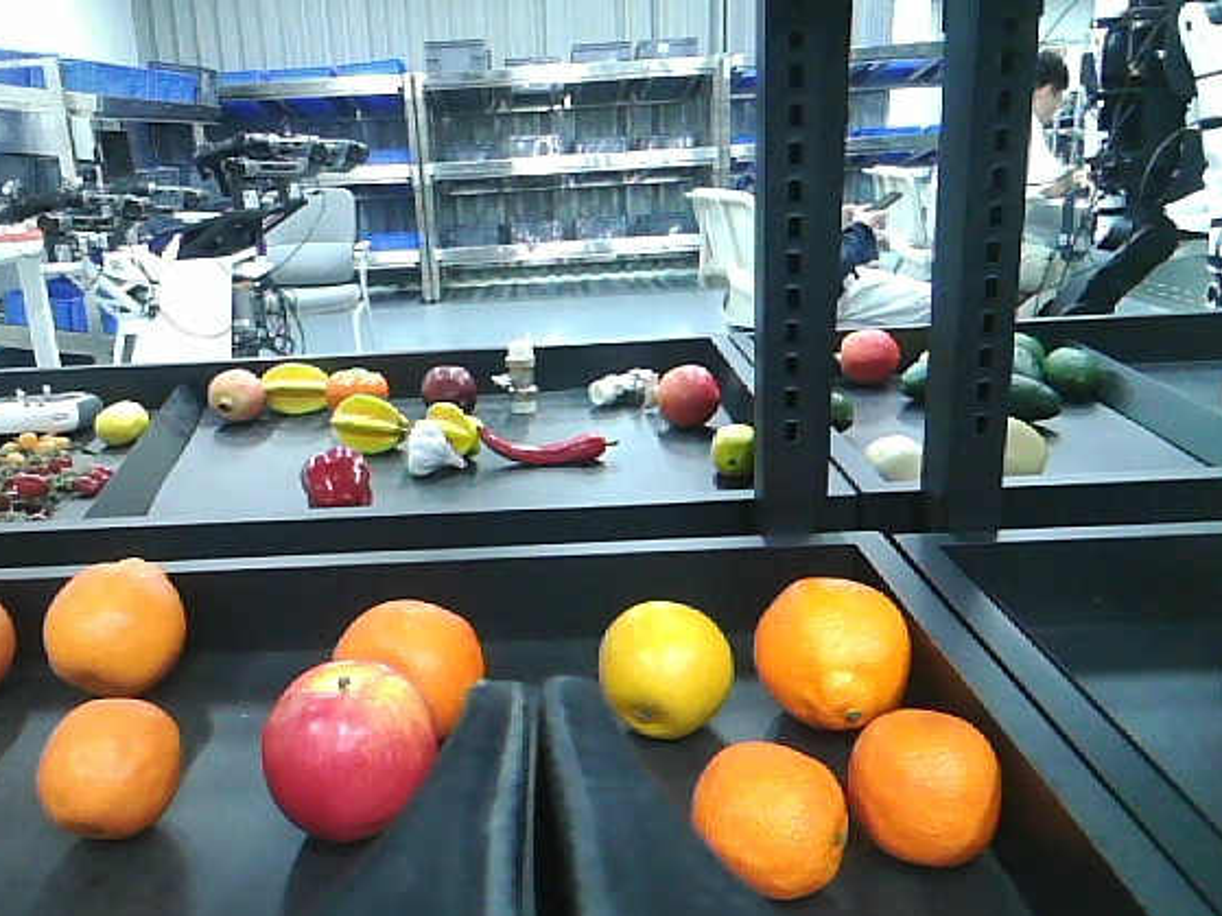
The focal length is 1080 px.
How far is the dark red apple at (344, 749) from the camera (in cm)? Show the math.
Real size ≈ 9.5 cm
Opposite edges: (293, 822), (398, 675)
Apparent size = √((398 − 293)² + (822 − 675)²) = 181 px
Depth = focal length × real size / apparent size = 1080 × 9.5 / 181 = 56.7 cm
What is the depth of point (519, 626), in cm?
83.8
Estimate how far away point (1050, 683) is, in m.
0.611
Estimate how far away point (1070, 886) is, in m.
0.487
